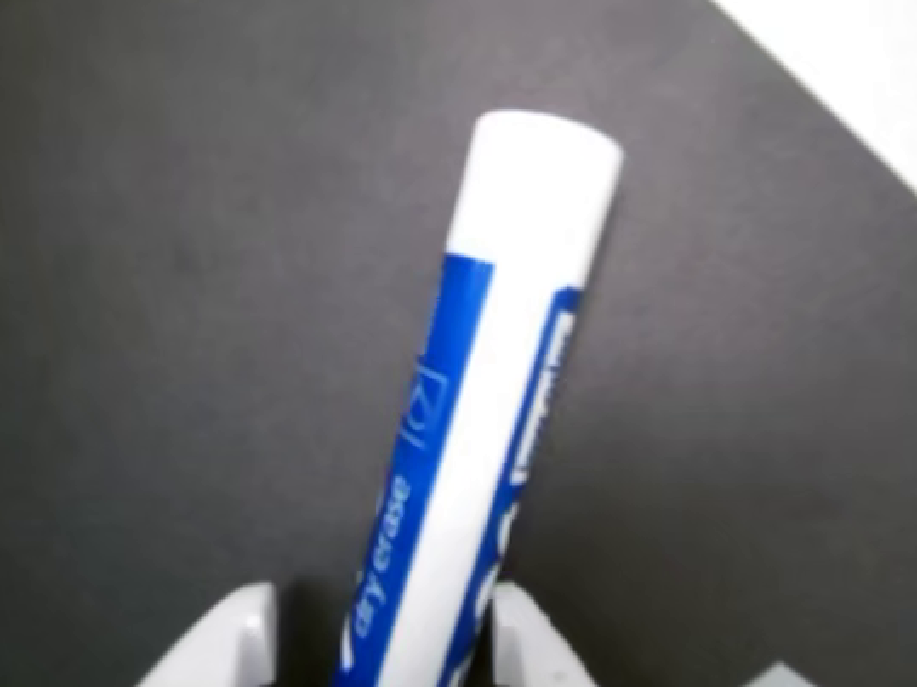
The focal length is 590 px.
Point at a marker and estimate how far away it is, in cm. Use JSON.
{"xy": [538, 186], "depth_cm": 6.4}
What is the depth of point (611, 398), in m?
0.078
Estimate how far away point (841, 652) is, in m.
0.075
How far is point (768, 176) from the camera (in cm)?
7.4
